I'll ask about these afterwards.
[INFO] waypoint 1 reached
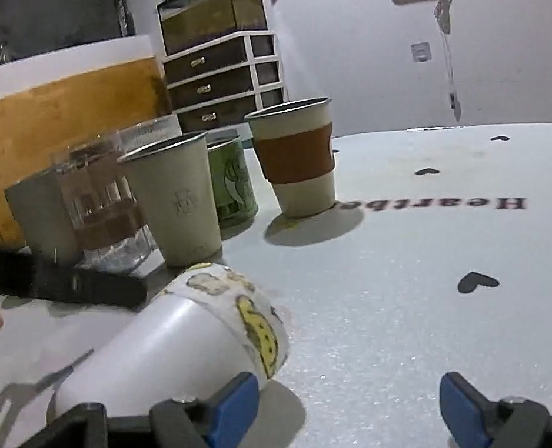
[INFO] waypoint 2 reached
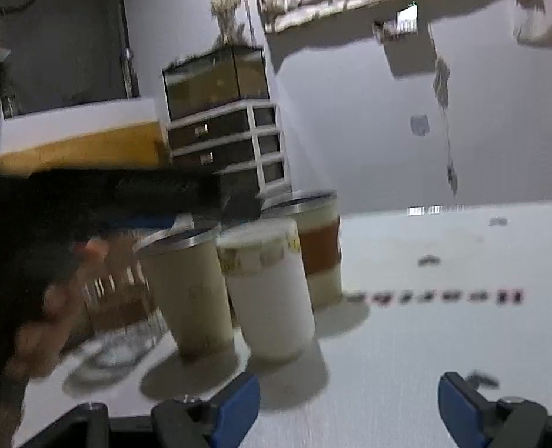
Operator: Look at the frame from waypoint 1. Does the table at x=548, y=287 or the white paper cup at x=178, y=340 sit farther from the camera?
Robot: The table, by depth.
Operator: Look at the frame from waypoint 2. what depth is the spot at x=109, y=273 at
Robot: About 39.2 cm.
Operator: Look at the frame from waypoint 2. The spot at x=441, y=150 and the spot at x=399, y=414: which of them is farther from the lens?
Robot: the spot at x=441, y=150
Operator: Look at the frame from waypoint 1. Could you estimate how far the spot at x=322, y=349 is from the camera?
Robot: The spot at x=322, y=349 sits about 21.6 cm away.
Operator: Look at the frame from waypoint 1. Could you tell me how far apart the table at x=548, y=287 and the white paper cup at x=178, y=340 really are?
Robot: Just about 19.5 cm.
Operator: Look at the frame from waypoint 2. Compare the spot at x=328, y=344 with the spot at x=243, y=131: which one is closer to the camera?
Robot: the spot at x=328, y=344
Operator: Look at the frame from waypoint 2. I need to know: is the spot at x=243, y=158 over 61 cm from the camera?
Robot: Yes.
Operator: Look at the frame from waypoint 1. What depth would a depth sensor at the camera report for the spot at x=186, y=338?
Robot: That's 13.4 cm.
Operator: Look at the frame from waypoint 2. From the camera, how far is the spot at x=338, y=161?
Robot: Close to 139.8 cm.
